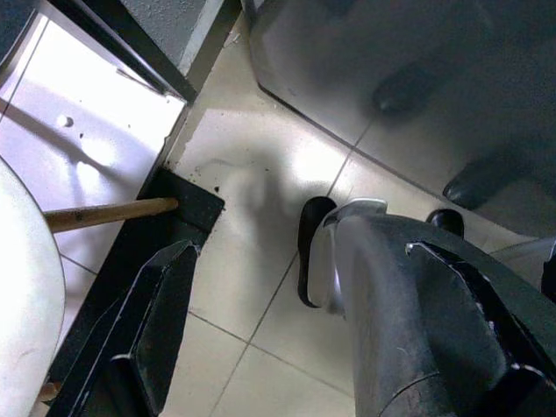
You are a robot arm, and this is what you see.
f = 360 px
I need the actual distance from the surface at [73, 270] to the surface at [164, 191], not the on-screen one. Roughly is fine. 19 centimetres
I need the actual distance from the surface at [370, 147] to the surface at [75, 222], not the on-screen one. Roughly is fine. 41 centimetres
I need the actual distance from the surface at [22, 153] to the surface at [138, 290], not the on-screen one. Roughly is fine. 61 centimetres
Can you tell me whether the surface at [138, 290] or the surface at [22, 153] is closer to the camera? the surface at [138, 290]
